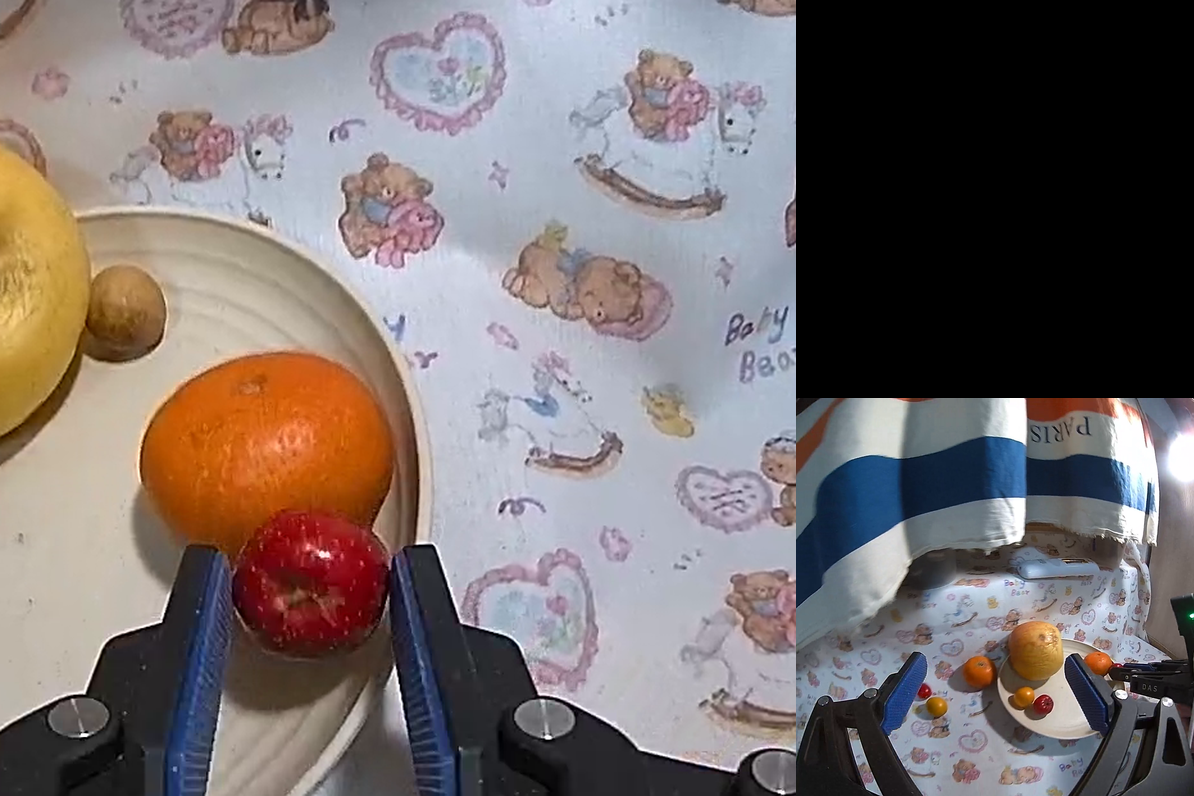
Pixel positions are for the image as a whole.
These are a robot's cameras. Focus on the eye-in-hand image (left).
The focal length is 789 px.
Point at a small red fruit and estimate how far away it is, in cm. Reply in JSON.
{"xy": [313, 581], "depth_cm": 11.9}
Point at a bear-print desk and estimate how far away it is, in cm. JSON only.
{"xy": [695, 142], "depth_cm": 18.4}
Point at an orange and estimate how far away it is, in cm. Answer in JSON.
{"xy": [268, 450], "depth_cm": 14.2}
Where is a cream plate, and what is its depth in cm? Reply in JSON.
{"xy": [54, 655], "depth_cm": 16.1}
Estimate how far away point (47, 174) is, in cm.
21.5
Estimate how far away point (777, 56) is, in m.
0.169
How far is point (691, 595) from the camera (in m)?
0.161
